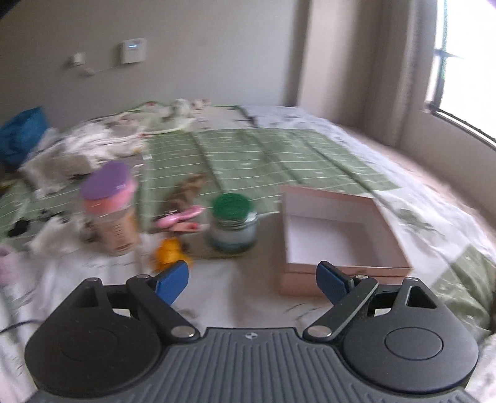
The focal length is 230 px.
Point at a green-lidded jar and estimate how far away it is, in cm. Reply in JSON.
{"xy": [233, 221], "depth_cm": 33.5}
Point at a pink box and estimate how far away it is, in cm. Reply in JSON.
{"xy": [343, 230], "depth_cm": 43.8}
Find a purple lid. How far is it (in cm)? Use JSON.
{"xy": [105, 182], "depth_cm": 28.4}
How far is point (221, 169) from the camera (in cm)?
59.8
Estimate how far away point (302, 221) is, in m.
0.45
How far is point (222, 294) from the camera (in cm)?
30.7
